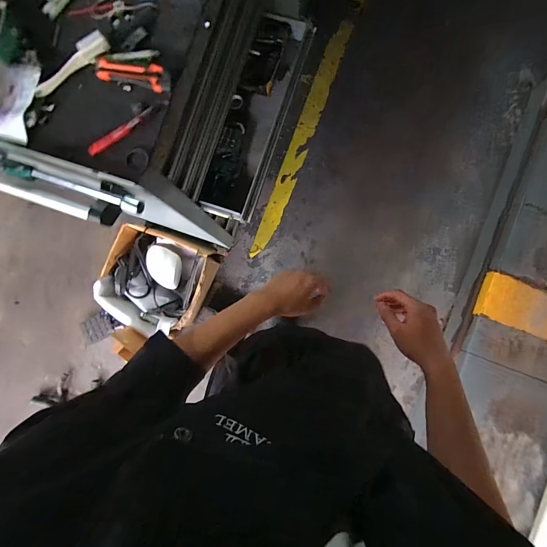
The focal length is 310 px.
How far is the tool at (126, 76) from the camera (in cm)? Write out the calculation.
Opposite edges: (95, 64), (161, 79)
Real size across the view ~ 12.3 cm
Size in pixels = sqrt((161 - 95)**2 + (79 - 64)**2) = 68 px
Distance from the camera = focal length * real size / size in pixels = 310 * 12.3 / 68 = 56.1 cm
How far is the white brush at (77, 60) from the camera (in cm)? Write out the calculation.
Opposite edges: (35, 96), (104, 36)
Real size across the view ~ 17.0 cm
Size in pixels = sqrt((104 - 35)**2 + (96 - 36)**2) = 91 px
Distance from the camera = focal length * real size / size in pixels = 310 * 17.0 / 91 = 57.9 cm
